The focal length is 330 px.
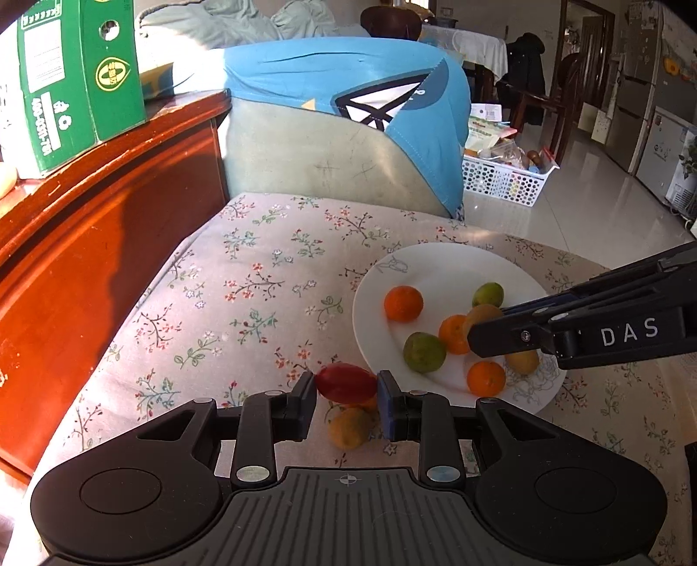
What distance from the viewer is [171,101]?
0.300m

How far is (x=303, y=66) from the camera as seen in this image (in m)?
0.299

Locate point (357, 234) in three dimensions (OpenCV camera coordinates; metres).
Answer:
(0.009, -0.076, 0.365)

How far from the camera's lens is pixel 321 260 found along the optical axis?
1.101 feet

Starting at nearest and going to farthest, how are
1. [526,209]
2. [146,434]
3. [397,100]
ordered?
[146,434]
[397,100]
[526,209]

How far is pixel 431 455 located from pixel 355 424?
0.450 feet

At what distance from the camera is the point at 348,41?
0.275 meters

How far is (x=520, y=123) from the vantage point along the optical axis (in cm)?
156.6

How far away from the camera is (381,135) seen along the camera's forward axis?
0.340 m

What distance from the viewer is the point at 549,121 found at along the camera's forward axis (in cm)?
207.9

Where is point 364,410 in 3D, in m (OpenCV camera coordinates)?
(0.010, 0.073, 0.209)

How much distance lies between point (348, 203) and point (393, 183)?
0.203ft

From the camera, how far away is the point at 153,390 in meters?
0.225

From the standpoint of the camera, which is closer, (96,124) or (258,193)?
(96,124)

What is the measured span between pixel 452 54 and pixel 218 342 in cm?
188.4

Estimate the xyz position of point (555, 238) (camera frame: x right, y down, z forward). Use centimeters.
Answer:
(75.6, -23.0, 100.6)

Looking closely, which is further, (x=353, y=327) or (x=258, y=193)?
(x=258, y=193)

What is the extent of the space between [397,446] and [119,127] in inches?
13.07

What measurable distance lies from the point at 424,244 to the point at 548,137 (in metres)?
2.412

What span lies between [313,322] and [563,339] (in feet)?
0.703

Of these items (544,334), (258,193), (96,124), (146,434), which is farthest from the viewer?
(258,193)

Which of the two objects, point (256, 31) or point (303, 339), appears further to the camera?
point (256, 31)

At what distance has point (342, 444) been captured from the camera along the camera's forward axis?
0.627 ft
